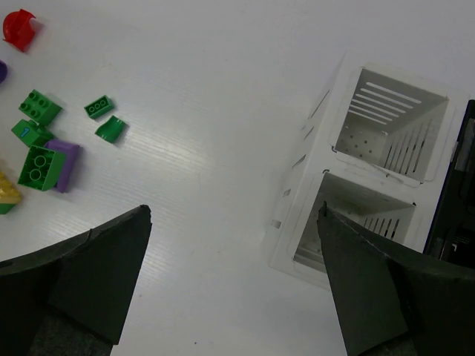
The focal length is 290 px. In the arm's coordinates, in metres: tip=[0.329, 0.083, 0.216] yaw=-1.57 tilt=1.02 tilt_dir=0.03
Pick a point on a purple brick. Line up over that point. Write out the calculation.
Purple brick: at (56, 144)
Spot straight below the gripper: (246, 216)
Offset right in the image ~ -0.229 m
Offset up in the image ~ 0.083 m
Image right, in the arm's axes = (cos(yaw), sin(yaw)) = (cos(-1.57), sin(-1.57)) = (0.001, -1.000)
Image up, in the arm's axes = (-sin(yaw), cos(yaw)) = (1.000, 0.001)
Move = offset right * image right + offset up * image up = -0.229 * (0.001, -1.000) + 0.083 * (1.000, 0.001) = (0.083, 0.229) m
Target = tip + move = (0.329, 0.083) + (0.083, 0.229) = (0.412, 0.312) m
Length of the move = sqrt(0.083**2 + 0.229**2) = 0.244 m
Already lined up (within 0.02 m)? 0.244 >= 0.02, so no
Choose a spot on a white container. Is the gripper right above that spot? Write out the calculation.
White container: at (376, 142)
Spot straight below the gripper: (246, 216)
Offset right in the image ~ 0.151 m
Offset up in the image ~ 0.085 m
Image right, in the arm's axes = (cos(yaw), sin(yaw)) = (cos(-1.57), sin(-1.57)) = (0.001, -1.000)
Image up, in the arm's axes = (-sin(yaw), cos(yaw)) = (1.000, 0.001)
Move = offset right * image right + offset up * image up = 0.151 * (0.001, -1.000) + 0.085 * (1.000, 0.001) = (0.085, -0.151) m
Target = tip + move = (0.329, 0.083) + (0.085, -0.151) = (0.414, -0.068) m
Length of the move = sqrt(0.085**2 + (-0.151)**2) = 0.173 m
Lined up (within 0.02 m)? 0.173 >= 0.02, so no
